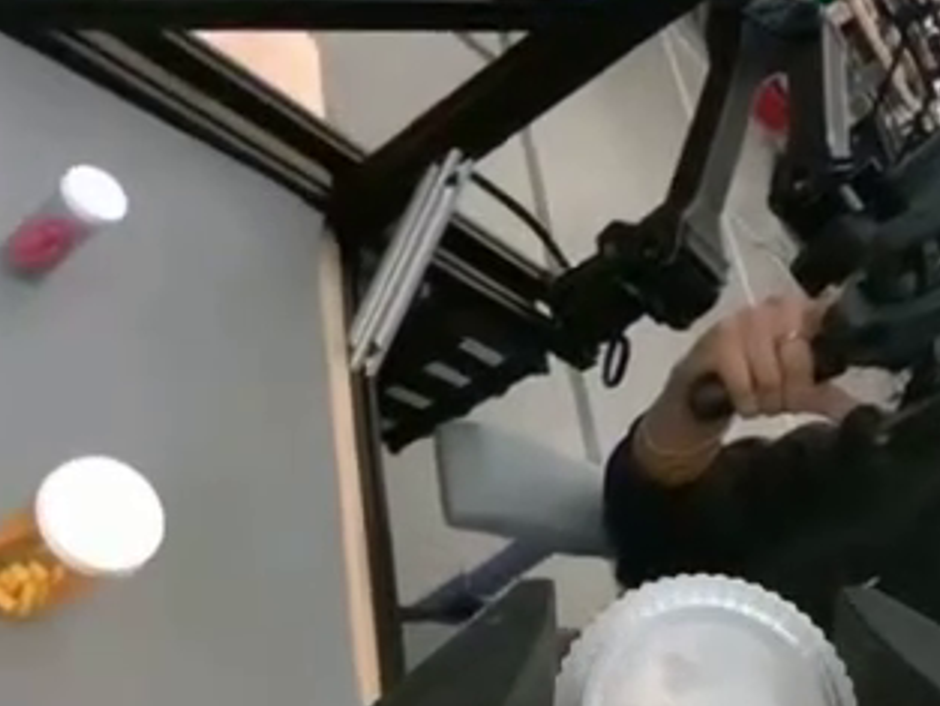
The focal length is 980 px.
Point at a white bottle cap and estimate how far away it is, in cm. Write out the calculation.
Location: (100, 509)
Edge pixels: (37, 516), (163, 516)
Span in the image = 163 - 37 = 126 px
Physical span ≈ 4.3 cm
Depth = focal length · physical span / span in the image = 980 · 4.3 / 126 = 33.4 cm
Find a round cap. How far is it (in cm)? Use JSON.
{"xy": [707, 704], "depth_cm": 10.1}
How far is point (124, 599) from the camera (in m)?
0.408
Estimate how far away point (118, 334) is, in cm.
45.9
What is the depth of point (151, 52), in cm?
53.5
